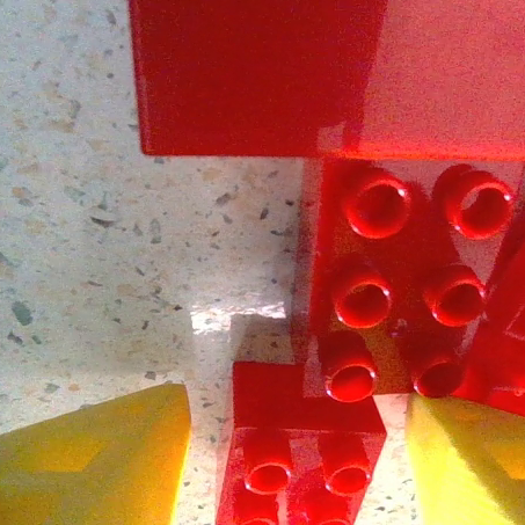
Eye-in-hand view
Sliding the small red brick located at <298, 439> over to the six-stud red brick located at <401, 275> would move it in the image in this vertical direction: up.
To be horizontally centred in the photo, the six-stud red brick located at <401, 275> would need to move left.
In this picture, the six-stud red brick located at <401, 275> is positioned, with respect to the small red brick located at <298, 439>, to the right.
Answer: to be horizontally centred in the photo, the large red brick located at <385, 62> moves left.
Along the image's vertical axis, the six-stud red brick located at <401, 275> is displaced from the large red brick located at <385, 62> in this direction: down.
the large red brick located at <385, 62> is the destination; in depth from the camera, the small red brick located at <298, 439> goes closer
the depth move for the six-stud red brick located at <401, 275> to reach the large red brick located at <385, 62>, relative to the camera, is closer
